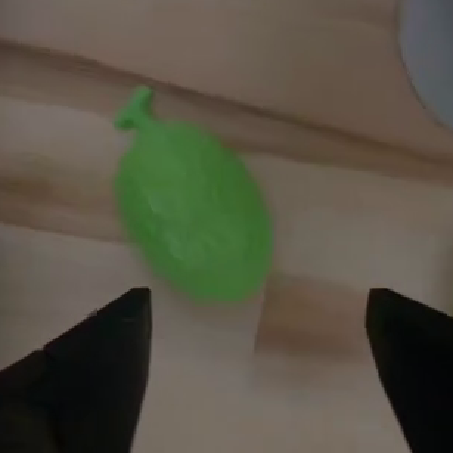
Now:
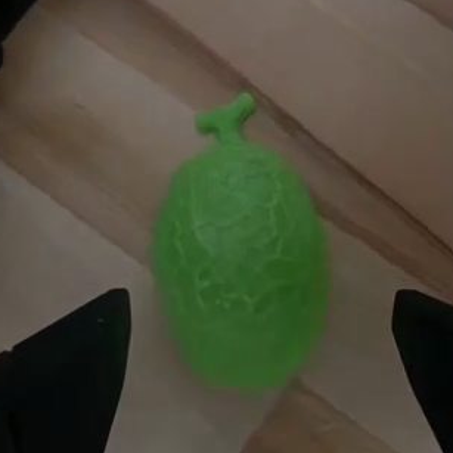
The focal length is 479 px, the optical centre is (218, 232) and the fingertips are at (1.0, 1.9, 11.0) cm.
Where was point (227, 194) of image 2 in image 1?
[163, 168]
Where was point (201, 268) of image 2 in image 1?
[167, 231]
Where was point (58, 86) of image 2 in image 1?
[0, 146]
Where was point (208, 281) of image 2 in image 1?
[176, 238]
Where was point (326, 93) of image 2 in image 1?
[200, 57]
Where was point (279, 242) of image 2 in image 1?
[214, 189]
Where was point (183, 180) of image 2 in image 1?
[126, 173]
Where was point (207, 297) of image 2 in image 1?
[180, 250]
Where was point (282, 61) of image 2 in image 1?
[156, 47]
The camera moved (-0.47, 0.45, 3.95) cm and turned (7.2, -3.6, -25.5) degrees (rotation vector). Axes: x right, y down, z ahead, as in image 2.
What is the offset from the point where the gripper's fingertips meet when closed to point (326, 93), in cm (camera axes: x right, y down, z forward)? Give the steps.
Same point in image 1: (200, 57)
Lens distortion: small
With the camera's turn undone = (200, 57) rotated by (-7.2, 3.6, 25.5) degrees = (291, 136)
Parallax in y = 136 - 93 = 43 px
Pixels from centre = 136 - 232 = -96 px
Depth = (focal length · move down - pixels from centre · move ahead) / parallax = (479 · 0.45 - (-96) · 3.95) / 43 = (215.55 - (-379.2)) / 43 = 594.75 / 43 = 13.8 cm
Right of the camera = (x - centre x) · depth / focal length = (326 - 218) · 13.8 / 479 = 3.1 cm
Down from the camera = (y - centre y) · depth / focal length = (93 - 232) · 13.8 / 479 = -4.0 cm
From the fingertips = (right, down, depth) - fingertips = (3.1, -4.0, 13.8) - (1.0, 1.9, 11.0) = (2.1, -5.9, 2.8) cm
If I closed now, would that point be between the fingertips? no
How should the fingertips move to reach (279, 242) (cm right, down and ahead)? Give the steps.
Same point in image 1: (214, 189)
Lens distortion: small
With the camera's turn undone = (214, 189) rotated by (-7.2, 3.6, 25.5) degrees = (249, 256)
Parallax in x = 249 - 279 = -30 px
Pixels from centre = 249 - 218 = 31 px
Depth = (focal length · move right - pixels from centre · move ahead) / parallax = (479 · (-0.47) - 31 · 3.95) / (-30) = (-225.13 - 122.45) / (-30) = -347.58 / (-30) = 11.6 cm
Right of the camera = (x - centre x) · depth / focal length = (279 - 218) · 11.6 / 479 = 1.5 cm
Down from the camera = (y - centre y) · depth / focal length = (242 - 232) · 11.6 / 479 = 0.2 cm
From the fingertips = (right, down, depth) - fingertips = (1.5, 0.2, 11.6) - (1.0, 1.9, 11.0) = (0.5, -1.7, 0.6) cm
If I closed now, would that point be between the fingertips? maybe
